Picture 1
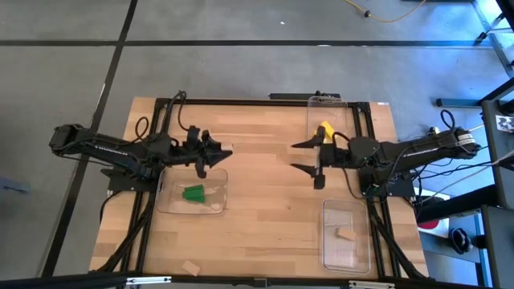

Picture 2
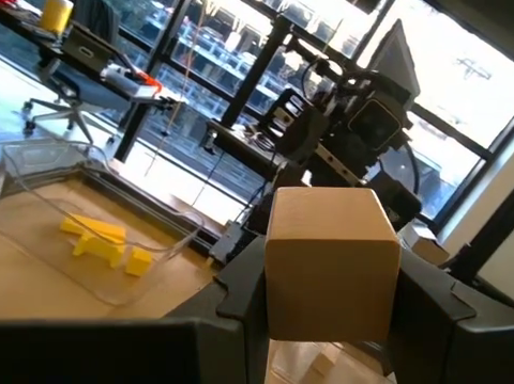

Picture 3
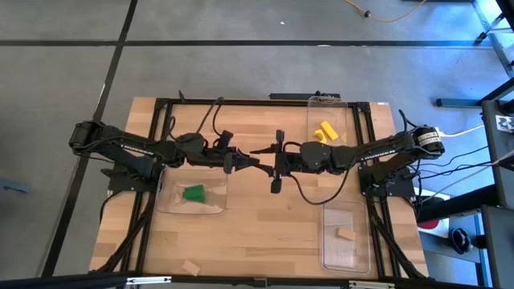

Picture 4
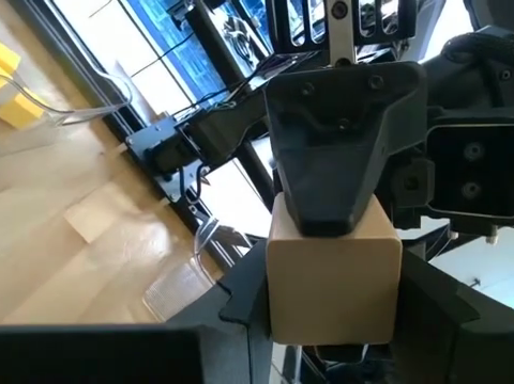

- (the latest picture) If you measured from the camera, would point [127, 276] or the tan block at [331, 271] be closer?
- The tan block at [331, 271].
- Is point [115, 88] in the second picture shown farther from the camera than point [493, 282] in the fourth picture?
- No.
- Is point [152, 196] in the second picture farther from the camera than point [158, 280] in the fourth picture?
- Yes.
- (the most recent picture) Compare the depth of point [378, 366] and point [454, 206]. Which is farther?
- Point [378, 366].
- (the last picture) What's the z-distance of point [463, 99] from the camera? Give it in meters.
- About 0.20 m.
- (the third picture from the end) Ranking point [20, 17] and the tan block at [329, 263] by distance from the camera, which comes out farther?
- Point [20, 17].
